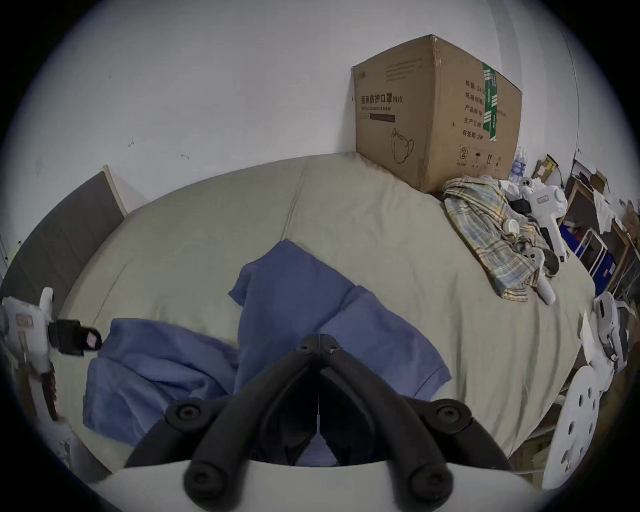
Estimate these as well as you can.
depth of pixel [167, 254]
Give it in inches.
14.4 in.
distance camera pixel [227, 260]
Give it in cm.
32.7 cm.
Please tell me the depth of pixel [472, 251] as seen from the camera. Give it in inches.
11.6 in.
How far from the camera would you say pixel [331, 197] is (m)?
0.481 m.
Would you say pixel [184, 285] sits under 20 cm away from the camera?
No.
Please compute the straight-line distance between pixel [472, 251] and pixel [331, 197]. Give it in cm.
35.8 cm.
